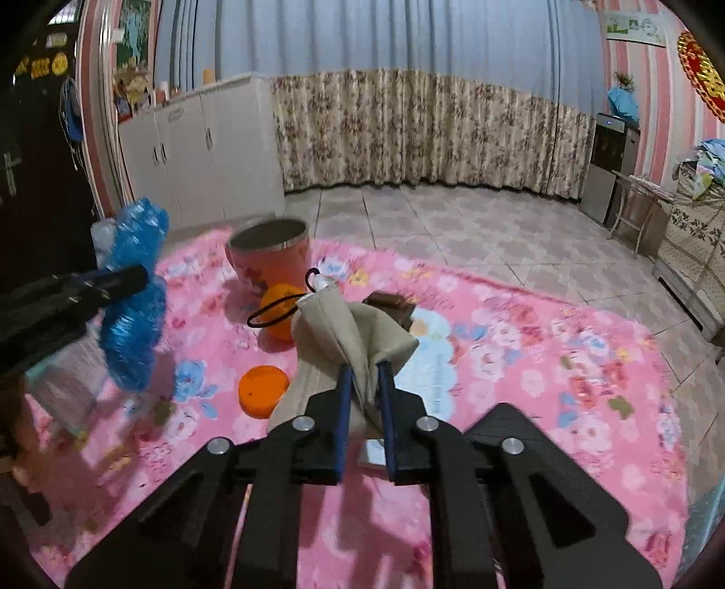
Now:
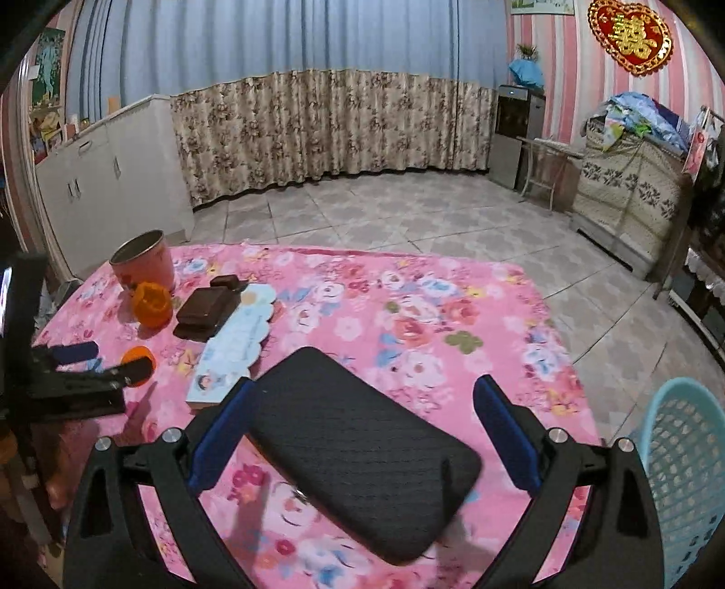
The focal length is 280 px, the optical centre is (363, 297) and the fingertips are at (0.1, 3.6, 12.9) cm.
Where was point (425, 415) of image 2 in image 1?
[597, 481]
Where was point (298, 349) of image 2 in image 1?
[495, 405]
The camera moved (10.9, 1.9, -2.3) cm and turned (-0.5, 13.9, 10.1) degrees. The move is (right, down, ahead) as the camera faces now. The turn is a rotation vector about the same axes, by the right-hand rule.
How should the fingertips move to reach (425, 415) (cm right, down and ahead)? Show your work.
In image 1: (597, 481)
Lens distortion: too large to triangulate
Estimated depth ≈ 17.2 cm
Right of the camera ≈ 4.1 cm
Down from the camera ≈ 7.9 cm
Offset = (right, down, depth) − fingertips = (4.1, 7.9, 17.2) − (0.1, 3.6, 12.9) = (4.0, 4.3, 4.3) cm
Between the fingers? no
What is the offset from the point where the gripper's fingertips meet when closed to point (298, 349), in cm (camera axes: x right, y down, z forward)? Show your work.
In image 1: (495, 405)
Lens distortion: too large to triangulate
Estimated depth ≈ 20.5 cm
Right of the camera ≈ -4.9 cm
Down from the camera ≈ 3.9 cm
Offset = (right, down, depth) − fingertips = (-4.9, 3.9, 20.5) − (0.1, 3.6, 12.9) = (-5.0, 0.3, 7.6) cm
Between the fingers? no
